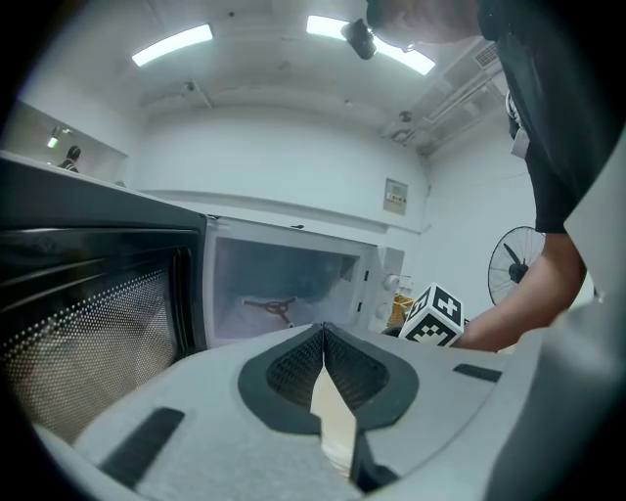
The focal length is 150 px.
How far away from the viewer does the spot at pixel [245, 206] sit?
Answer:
198.8 cm.
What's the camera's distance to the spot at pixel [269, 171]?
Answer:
190.2 cm.
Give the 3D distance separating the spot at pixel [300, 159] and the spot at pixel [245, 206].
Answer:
105.6 cm.
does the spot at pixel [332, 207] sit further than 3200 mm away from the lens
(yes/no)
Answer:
No.
